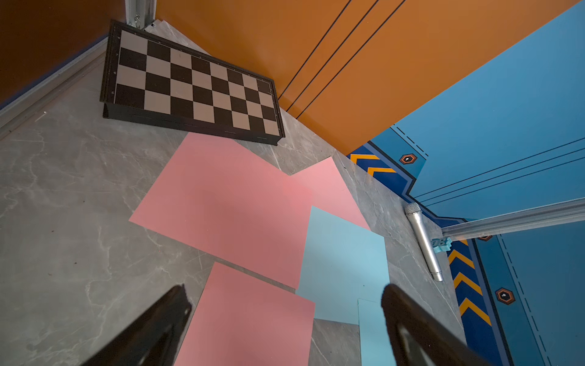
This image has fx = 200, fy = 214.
**Question:** Starting from the centre of the picture, which direction leads away from the metal cylinder seen at (413, 211), left or right?
(A) right
(B) left
**Answer:** B

**Question:** Suppose two grippers wait at opposite side edges of the image. Which one, left or right, has the longer reach to the black-and-grey checkered board seen at (167, 81)?
(A) right
(B) left
**Answer:** A

**Question:** Facing the same way as the lens, would the black-and-grey checkered board seen at (167, 81) be off to your left or right?
(A) right
(B) left
**Answer:** B

